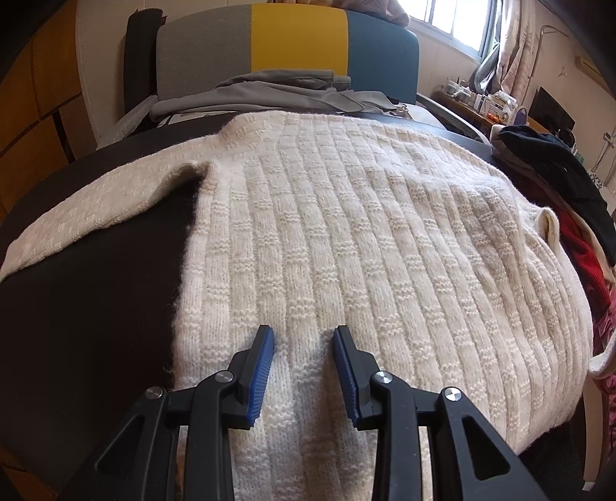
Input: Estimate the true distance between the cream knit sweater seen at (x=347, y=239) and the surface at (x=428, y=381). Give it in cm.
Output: The distance is about 10.4 cm.
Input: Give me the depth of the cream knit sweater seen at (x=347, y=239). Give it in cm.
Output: The camera is 15.7 cm from the cream knit sweater seen at (x=347, y=239).
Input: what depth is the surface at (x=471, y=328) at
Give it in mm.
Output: Somewhere near 122 mm.
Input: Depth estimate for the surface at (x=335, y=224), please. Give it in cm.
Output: 16.5 cm from the camera.
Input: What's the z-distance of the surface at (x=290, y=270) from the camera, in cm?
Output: 14.3 cm.
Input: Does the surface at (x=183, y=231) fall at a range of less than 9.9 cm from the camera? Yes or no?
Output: no
